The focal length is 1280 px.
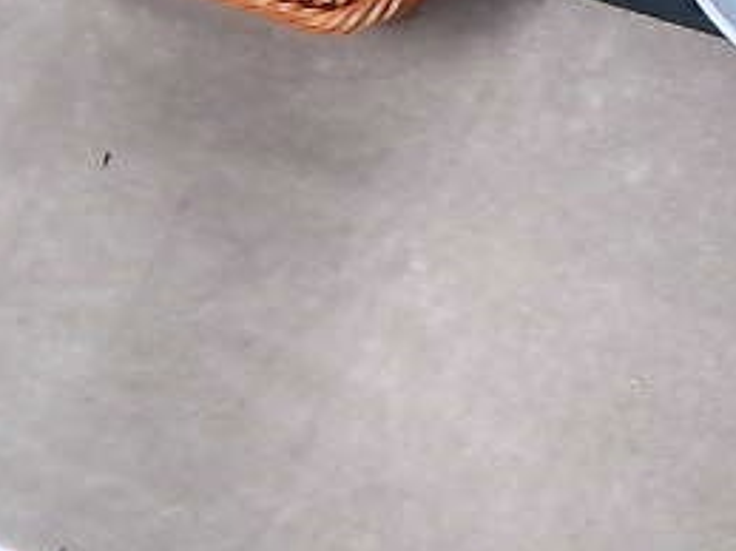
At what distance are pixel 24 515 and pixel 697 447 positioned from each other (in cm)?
25.2

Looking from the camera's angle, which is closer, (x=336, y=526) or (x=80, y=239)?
(x=336, y=526)

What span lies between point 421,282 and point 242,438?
0.085 m

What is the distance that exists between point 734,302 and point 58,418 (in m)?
0.255

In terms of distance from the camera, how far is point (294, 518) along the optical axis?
1.443 ft

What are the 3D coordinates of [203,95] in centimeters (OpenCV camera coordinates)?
(-6.4, -7.0, 51.3)

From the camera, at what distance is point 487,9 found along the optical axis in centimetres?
47.3

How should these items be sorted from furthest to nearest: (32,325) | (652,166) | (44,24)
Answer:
(44,24), (32,325), (652,166)

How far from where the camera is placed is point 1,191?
538 mm

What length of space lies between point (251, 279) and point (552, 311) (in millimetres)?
117

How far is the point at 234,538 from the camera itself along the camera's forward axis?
1.466ft

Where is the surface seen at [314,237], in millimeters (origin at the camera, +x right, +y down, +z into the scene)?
(-20, -14, 473)

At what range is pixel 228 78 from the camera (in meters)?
0.510

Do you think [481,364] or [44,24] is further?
[44,24]

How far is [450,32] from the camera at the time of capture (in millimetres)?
477

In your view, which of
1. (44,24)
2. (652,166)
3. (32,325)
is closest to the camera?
(652,166)

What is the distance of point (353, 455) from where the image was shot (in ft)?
1.439

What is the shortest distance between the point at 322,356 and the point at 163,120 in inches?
4.93

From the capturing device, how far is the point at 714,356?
15.73 inches

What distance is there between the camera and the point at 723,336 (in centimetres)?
40.1

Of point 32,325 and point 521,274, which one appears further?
point 32,325

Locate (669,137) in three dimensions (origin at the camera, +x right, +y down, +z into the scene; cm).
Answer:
(10.1, -4.6, 43.0)

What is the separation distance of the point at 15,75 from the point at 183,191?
104mm
